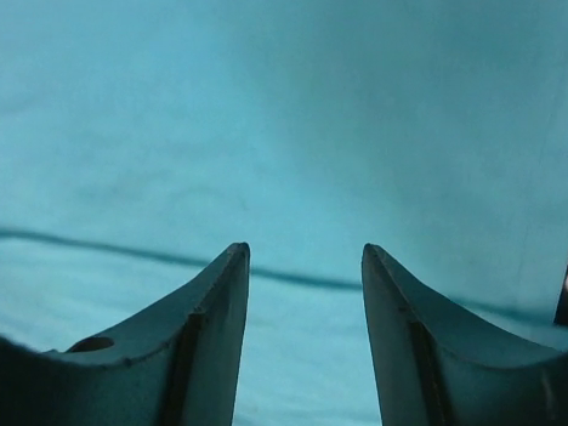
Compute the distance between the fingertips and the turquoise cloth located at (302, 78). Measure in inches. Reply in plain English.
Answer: The fingertips are 3.2 in from the turquoise cloth located at (302, 78).
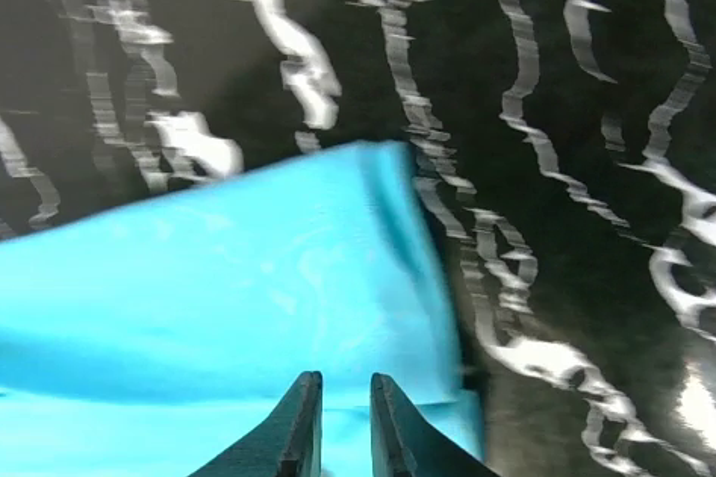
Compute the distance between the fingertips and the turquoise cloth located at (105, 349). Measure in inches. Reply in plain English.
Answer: The fingertips are 6.2 in from the turquoise cloth located at (105, 349).
